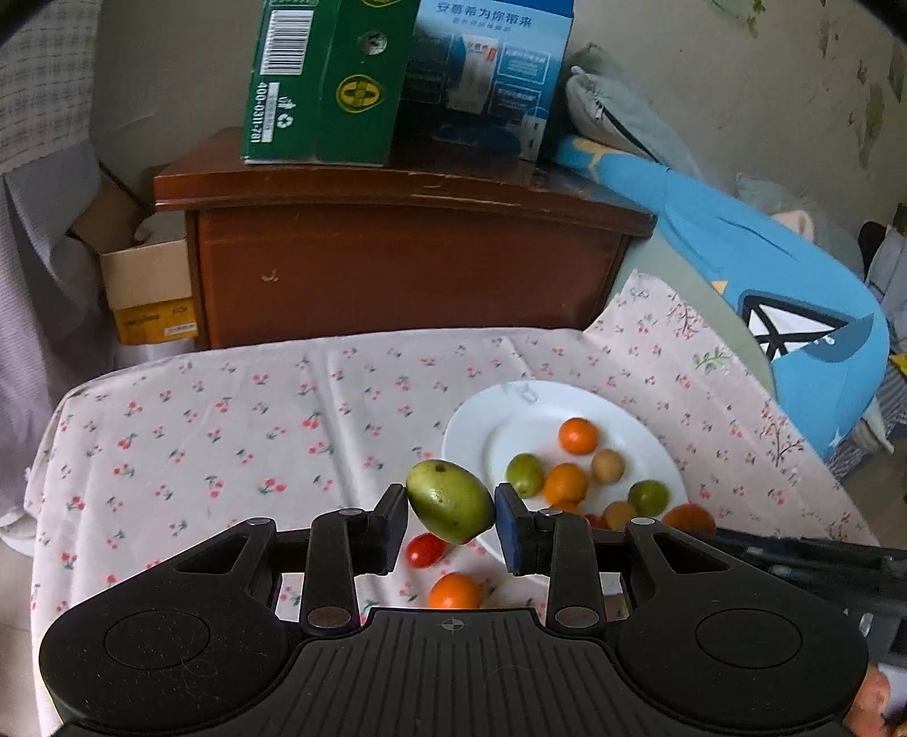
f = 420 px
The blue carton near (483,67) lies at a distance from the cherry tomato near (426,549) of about five hundred sixty-six millimetres.
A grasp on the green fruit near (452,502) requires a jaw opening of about twenty-five millimetres.
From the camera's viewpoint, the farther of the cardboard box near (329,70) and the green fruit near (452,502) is the cardboard box.
